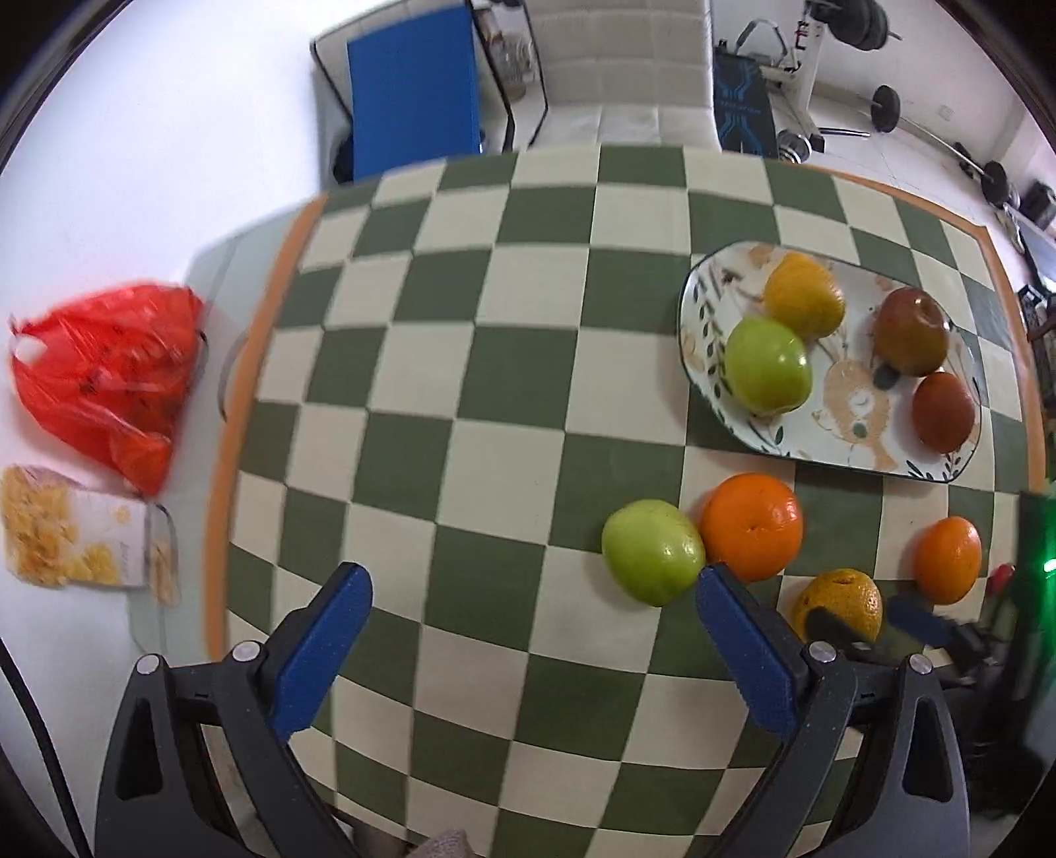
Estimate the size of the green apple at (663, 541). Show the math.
Actual span ≈ 5.0 cm
Endpoints: (613, 576), (692, 523)
Apparent span = √((692 - 613)² + (576 - 523)²) = 95 px
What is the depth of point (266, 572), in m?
0.303
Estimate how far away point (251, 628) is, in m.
0.299
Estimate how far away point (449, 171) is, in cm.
33.8
